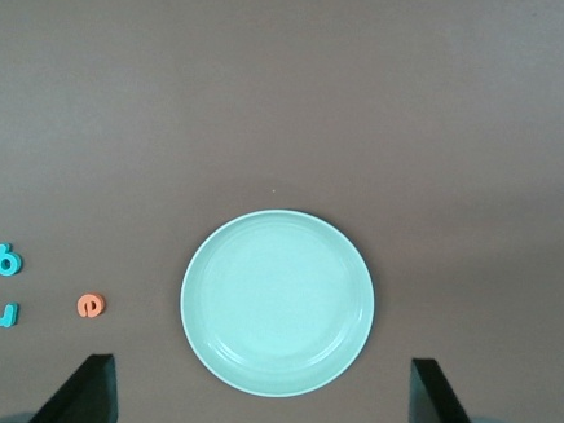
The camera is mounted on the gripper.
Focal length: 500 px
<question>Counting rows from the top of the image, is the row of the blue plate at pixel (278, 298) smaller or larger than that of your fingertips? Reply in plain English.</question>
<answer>The row number is smaller for the blue plate at pixel (278, 298).</answer>
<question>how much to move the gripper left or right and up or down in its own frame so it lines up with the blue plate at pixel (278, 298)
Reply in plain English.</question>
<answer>Shift 9 millimeters left and 101 millimeters down.</answer>
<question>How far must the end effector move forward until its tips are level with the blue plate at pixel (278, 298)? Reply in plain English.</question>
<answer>Approximately 361 millimeters.</answer>
